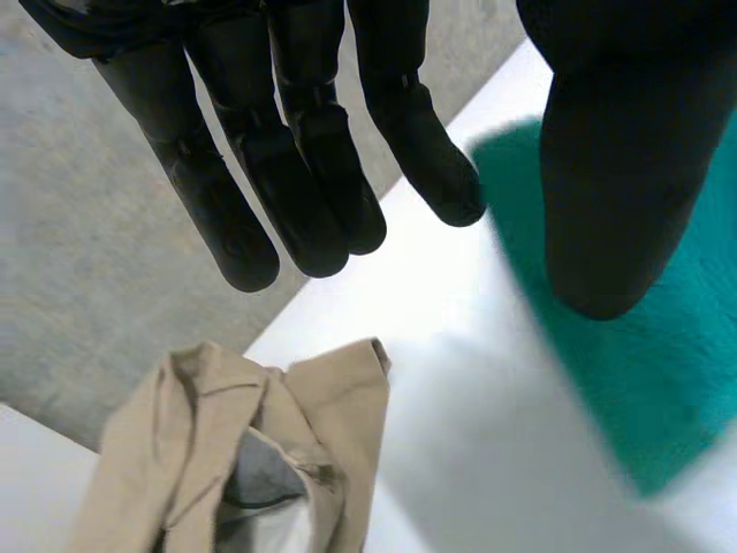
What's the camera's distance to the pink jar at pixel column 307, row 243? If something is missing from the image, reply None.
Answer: None
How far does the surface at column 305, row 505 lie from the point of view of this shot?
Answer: In camera coordinates, the surface at column 305, row 505 has a depth of 264 millimetres.
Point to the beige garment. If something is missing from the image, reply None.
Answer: column 229, row 448
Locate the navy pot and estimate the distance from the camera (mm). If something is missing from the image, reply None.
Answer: None
